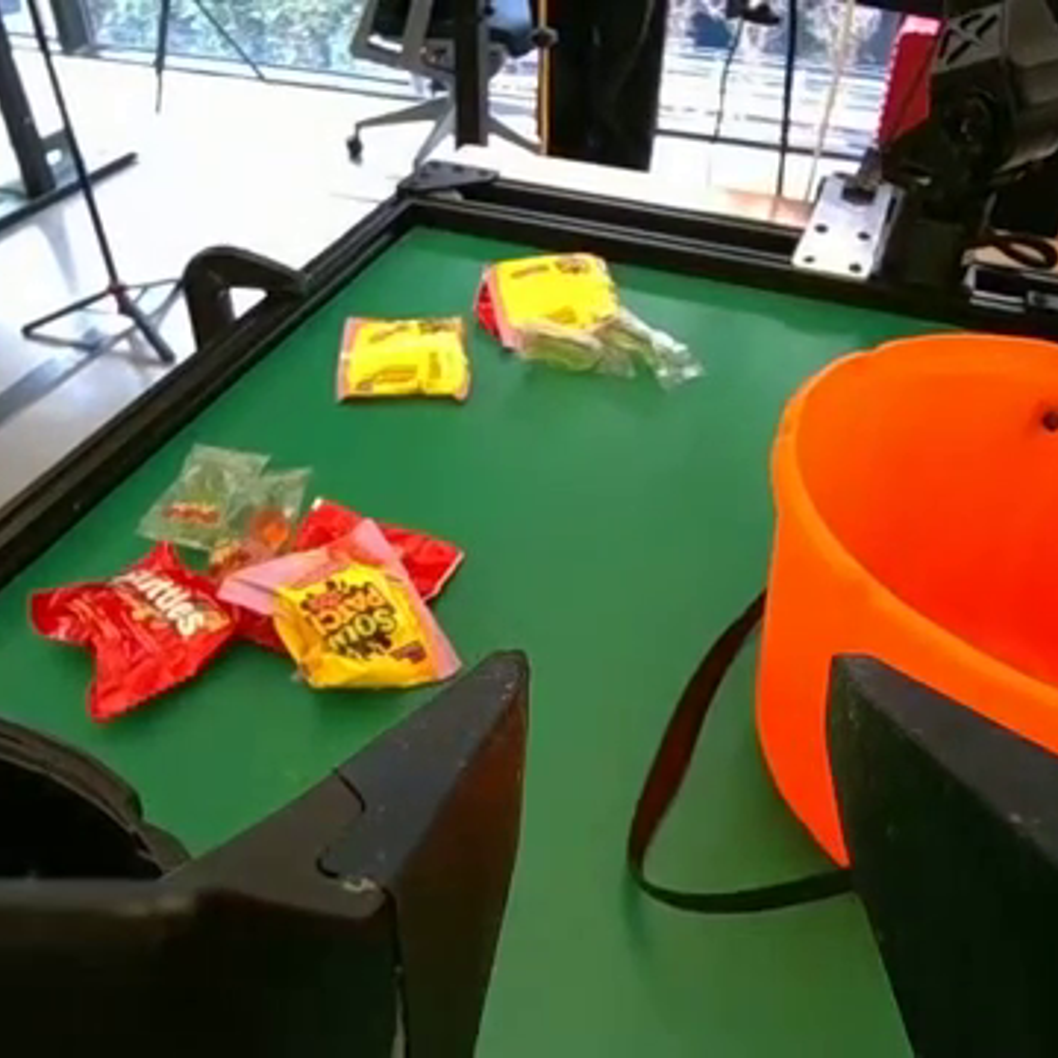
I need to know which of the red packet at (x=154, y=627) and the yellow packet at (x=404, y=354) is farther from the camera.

yellow packet

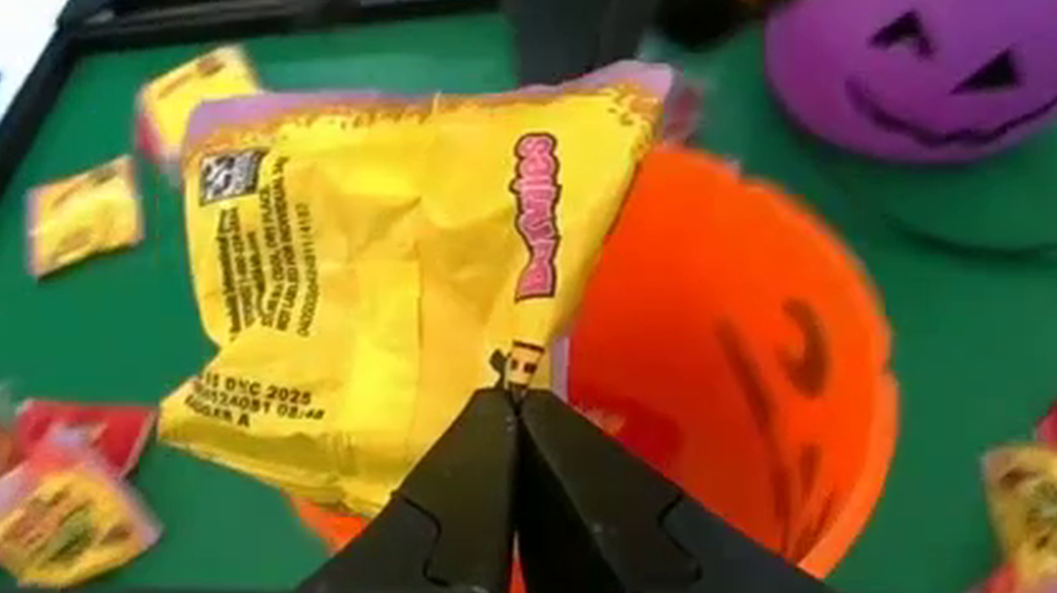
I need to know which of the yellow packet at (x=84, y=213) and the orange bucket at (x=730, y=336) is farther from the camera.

yellow packet

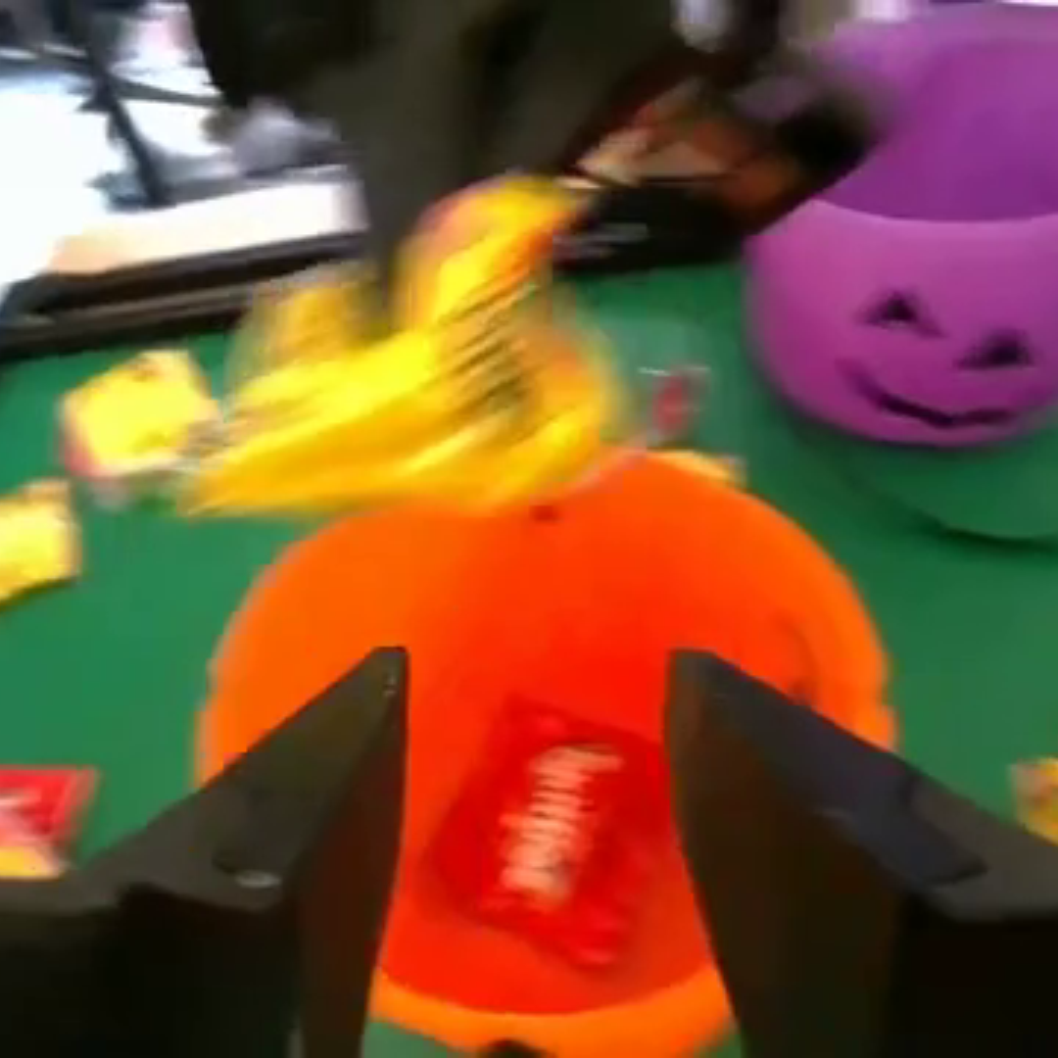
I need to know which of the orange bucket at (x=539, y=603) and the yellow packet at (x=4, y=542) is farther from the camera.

yellow packet

